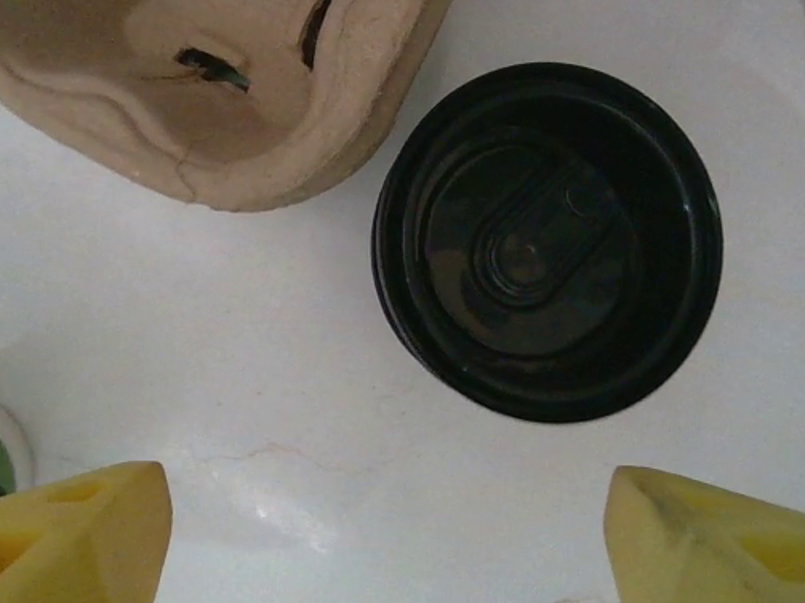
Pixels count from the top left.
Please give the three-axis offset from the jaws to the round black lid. right by 4.4 centimetres, up by 0.5 centimetres, forward by 9.0 centimetres
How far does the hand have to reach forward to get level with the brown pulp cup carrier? 10.9 centimetres
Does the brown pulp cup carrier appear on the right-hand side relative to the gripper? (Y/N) N
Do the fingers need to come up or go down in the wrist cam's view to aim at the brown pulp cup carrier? up
